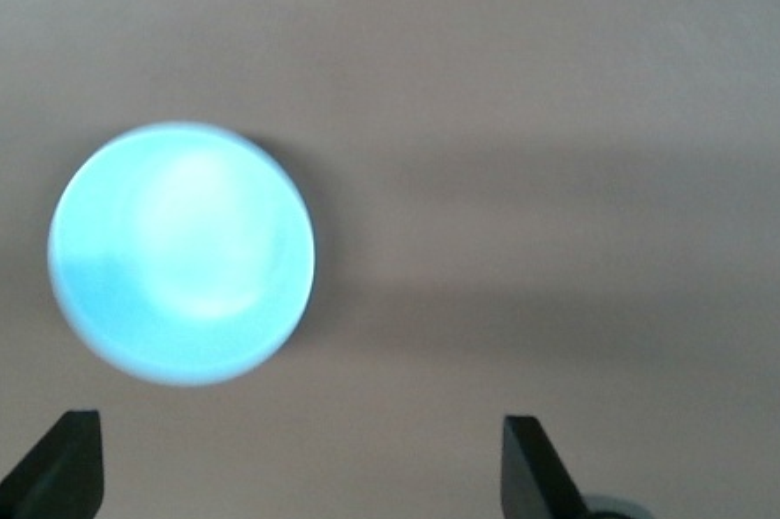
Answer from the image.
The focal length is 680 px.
What side-to-side motion aligns the claw with the blue bowl at column 182, row 252? Reply in plain English. The lateral offset of the blue bowl at column 182, row 252 from the gripper fingertips is 7.3 cm left.
The blue bowl at column 182, row 252 — how far ahead of the fingertips along the approach axis? Reply in plain English. Ignoring sideways offset, the blue bowl at column 182, row 252 is ahead of the fingertips along the gripper's pointing direction by 18.0 cm.
What is the up/down distance the TCP must travel in the tool frame to align with the blue bowl at column 182, row 252? Reply in plain English. The TCP, moving up or down in the tool frame to center on the blue bowl at column 182, row 252, needs to go 0.4 cm up.
